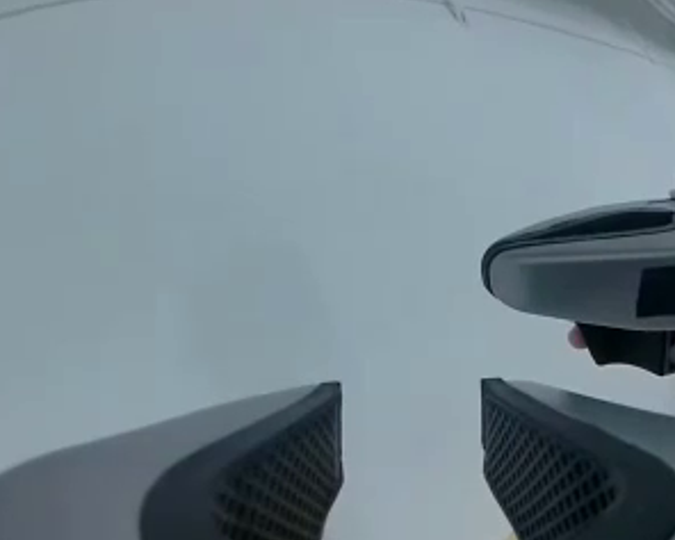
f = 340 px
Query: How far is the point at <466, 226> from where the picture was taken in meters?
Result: about 0.696m
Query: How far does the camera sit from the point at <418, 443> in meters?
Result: about 0.538m
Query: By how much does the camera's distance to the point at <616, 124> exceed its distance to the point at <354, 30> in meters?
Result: about 0.274m
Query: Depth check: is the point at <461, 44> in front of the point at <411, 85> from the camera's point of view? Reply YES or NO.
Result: NO
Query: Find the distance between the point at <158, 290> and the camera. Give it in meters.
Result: about 0.523m
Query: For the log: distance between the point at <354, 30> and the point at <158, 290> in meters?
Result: about 0.795m
